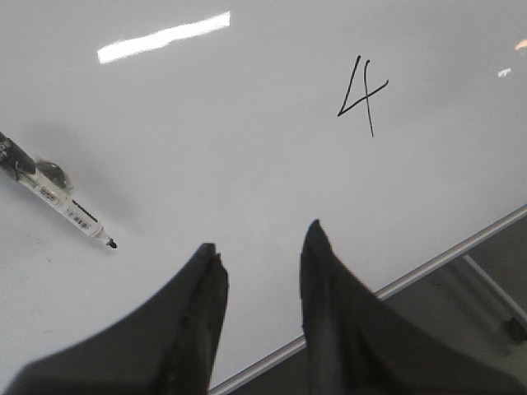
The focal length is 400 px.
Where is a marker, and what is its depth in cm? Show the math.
Location: (43, 177)
Opposite edges: (48, 203), (67, 178)
Span in pixels = sqrt((67 - 48)^2 + (203 - 178)^2) = 31 px
Actual span: about 2.6 cm
Distance = focal length * actual span / span in pixels = 400 * 2.6 / 31 = 33.5 cm
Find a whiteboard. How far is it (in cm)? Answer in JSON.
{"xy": [194, 140], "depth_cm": 38.1}
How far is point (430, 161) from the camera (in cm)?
50.9
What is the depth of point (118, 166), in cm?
36.1
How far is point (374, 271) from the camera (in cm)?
52.0
